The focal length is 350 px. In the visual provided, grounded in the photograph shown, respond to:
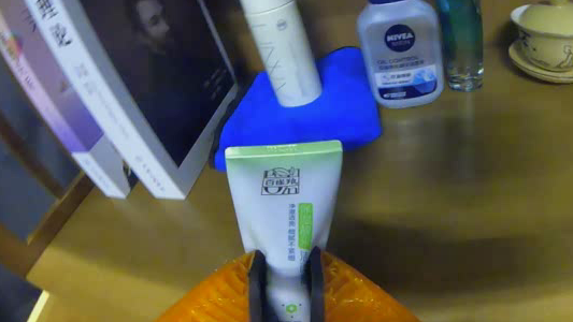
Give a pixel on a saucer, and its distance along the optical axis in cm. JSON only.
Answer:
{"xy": [556, 77], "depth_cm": 21.9}

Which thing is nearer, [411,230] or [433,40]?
[411,230]

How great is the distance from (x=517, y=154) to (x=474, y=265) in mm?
99

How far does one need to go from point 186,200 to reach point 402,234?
16.6cm

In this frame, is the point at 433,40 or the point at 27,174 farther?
the point at 27,174

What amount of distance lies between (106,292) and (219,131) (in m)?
0.189

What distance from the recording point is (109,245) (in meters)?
0.254

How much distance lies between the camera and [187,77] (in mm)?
279

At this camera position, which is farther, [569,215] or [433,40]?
[433,40]

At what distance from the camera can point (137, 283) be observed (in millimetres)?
218

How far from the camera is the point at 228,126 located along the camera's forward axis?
288mm

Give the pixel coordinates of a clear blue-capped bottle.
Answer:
(458, 22)

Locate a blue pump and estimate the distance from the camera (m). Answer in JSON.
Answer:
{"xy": [398, 43], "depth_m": 0.232}

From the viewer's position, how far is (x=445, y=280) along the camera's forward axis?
161mm

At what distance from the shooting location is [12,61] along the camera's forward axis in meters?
0.199

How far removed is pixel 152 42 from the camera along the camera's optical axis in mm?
238

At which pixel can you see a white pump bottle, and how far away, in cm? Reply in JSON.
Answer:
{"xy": [275, 22], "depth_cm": 25.0}

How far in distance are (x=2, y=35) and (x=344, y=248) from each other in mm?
294

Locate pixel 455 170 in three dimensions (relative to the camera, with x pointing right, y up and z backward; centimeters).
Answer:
(11.1, -1.0, -21.5)

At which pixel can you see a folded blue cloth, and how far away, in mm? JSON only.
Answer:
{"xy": [340, 117], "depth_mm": 256}

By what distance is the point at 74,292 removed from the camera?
0.221 metres

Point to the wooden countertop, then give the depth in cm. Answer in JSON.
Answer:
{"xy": [512, 198], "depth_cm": 18.2}

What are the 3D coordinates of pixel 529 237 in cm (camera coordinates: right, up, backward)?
(13.3, -5.5, -15.8)
